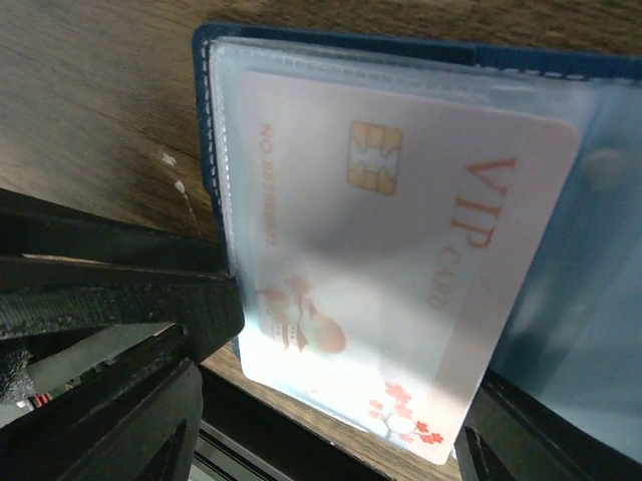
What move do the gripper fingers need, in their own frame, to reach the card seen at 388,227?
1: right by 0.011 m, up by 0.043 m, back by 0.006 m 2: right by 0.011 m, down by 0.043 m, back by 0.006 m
1
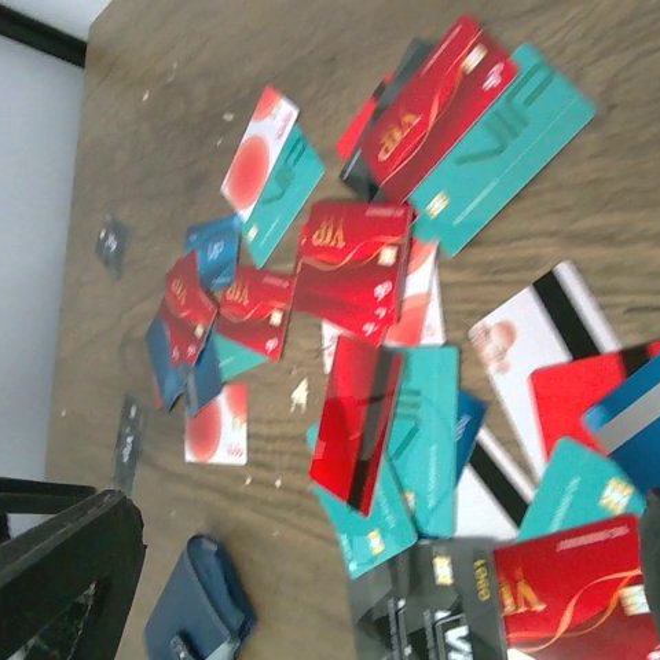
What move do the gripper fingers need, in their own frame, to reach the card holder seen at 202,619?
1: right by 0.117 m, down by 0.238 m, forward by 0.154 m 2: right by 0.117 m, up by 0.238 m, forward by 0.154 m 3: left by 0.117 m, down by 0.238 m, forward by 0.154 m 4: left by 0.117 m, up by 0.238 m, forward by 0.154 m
3
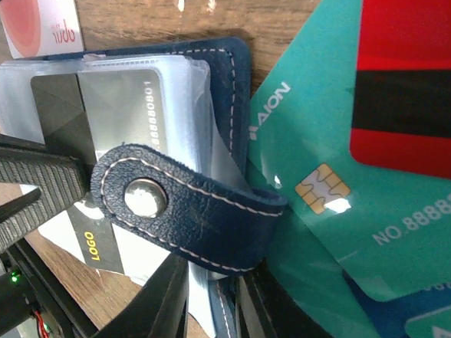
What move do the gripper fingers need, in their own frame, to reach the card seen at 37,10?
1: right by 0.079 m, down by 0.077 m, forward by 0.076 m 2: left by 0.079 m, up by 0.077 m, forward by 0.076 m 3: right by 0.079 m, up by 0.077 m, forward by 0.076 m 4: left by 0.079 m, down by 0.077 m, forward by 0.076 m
2
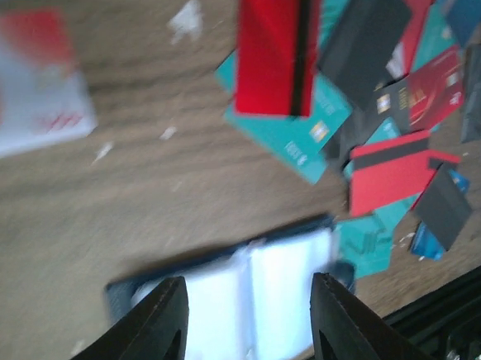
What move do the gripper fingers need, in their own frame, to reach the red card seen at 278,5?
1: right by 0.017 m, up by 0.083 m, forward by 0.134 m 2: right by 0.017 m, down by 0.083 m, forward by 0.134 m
1
